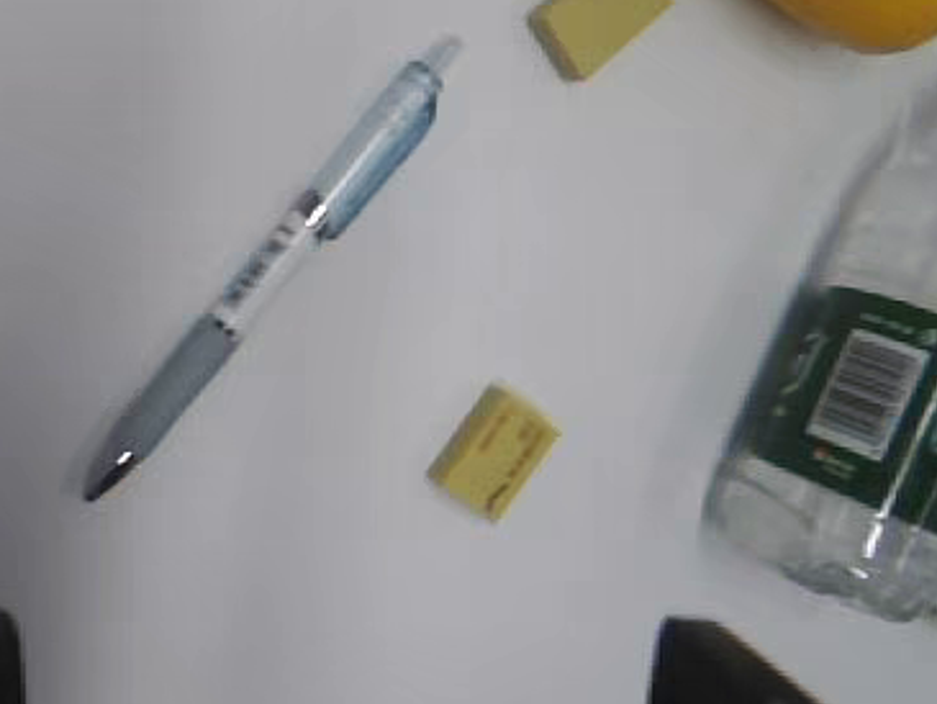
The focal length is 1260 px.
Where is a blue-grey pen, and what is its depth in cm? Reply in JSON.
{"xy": [383, 140], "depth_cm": 31.7}
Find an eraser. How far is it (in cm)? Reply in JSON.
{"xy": [599, 11], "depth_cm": 32.4}
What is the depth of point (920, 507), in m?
0.33
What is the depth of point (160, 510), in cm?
32.9
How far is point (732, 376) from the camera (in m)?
0.37
